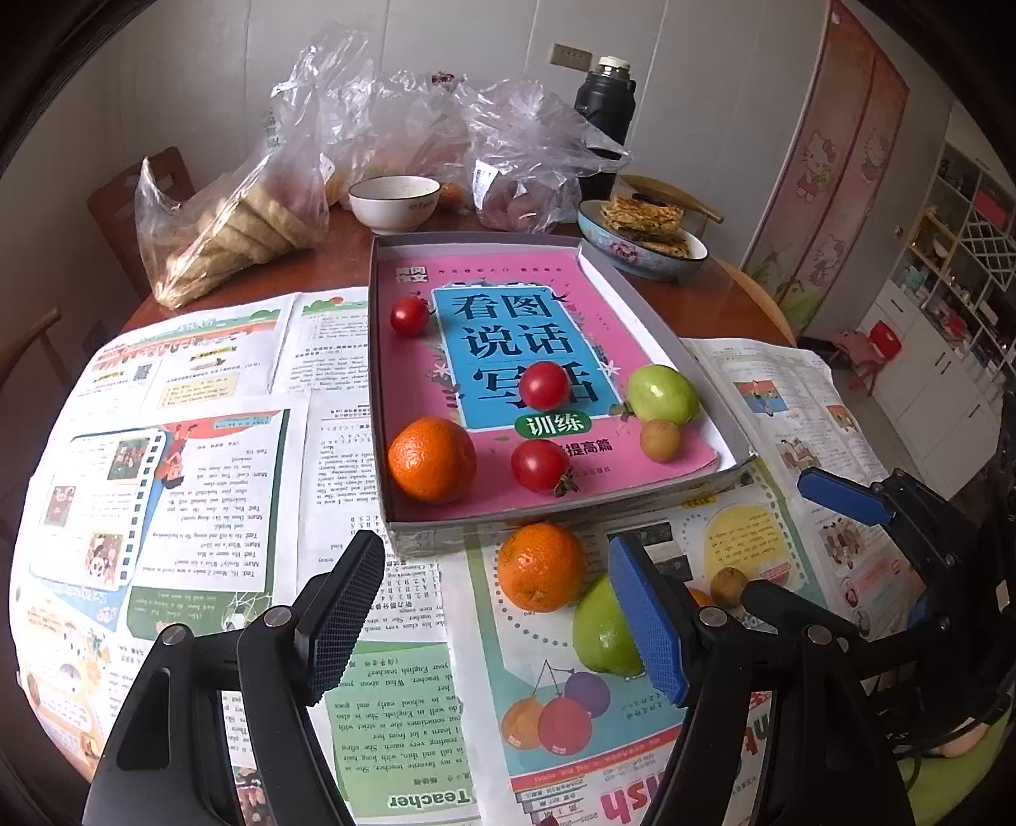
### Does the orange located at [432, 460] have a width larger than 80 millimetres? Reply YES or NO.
NO

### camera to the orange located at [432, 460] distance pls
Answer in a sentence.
The scene depth at the orange located at [432, 460] is 172 millimetres.

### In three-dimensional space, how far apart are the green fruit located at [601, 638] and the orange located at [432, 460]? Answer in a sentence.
The green fruit located at [601, 638] and the orange located at [432, 460] are 106 millimetres apart.

